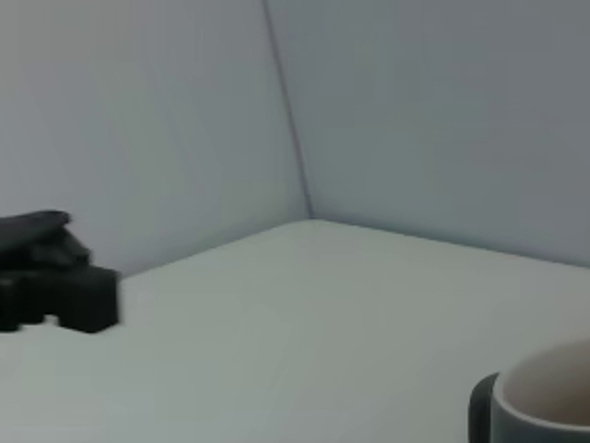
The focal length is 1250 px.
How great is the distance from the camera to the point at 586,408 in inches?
16.01

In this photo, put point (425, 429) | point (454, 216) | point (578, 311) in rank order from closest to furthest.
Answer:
1. point (425, 429)
2. point (578, 311)
3. point (454, 216)

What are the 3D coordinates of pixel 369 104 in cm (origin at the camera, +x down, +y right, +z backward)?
(-8.2, 5.2, -89.6)

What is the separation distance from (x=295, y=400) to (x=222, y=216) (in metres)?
0.366

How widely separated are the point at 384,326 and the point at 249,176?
0.301 meters

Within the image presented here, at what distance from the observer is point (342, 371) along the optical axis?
0.672 metres

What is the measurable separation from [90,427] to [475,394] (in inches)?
11.00

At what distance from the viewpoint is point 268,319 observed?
2.576 feet

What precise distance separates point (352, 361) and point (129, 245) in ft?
1.056

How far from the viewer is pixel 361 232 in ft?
3.101

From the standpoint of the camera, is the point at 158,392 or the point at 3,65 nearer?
the point at 158,392

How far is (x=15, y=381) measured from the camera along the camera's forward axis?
761 mm

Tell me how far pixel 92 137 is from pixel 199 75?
3.92 inches

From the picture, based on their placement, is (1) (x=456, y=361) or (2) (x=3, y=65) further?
(2) (x=3, y=65)

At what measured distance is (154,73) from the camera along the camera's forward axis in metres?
0.950

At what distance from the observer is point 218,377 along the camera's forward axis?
697mm

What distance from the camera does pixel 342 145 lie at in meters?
0.944

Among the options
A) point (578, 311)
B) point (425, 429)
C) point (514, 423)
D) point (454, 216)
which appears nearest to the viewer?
point (514, 423)

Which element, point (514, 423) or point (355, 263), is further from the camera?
point (355, 263)

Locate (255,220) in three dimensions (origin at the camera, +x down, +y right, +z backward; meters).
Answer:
(-0.001, -0.032, -1.008)

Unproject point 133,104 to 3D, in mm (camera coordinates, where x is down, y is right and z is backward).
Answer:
(-88, -122, -945)

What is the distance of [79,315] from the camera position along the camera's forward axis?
47.8cm

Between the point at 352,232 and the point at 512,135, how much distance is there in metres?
0.203
